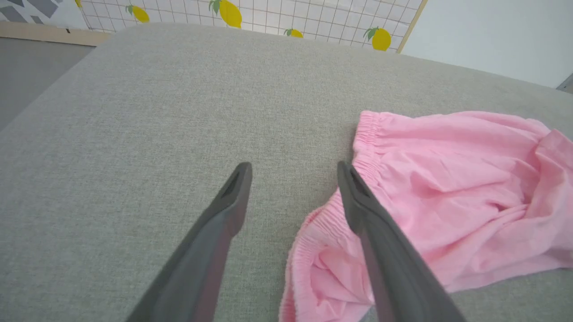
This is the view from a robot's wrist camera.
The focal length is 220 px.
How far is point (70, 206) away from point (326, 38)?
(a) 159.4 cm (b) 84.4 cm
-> b
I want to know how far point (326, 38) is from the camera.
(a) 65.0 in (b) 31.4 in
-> b
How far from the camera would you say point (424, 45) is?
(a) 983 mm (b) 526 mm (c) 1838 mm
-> a
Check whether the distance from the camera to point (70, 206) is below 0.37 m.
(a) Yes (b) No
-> a
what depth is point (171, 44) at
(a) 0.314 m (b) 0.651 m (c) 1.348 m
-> a
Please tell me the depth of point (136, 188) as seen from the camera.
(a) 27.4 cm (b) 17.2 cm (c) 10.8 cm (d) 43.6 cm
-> b
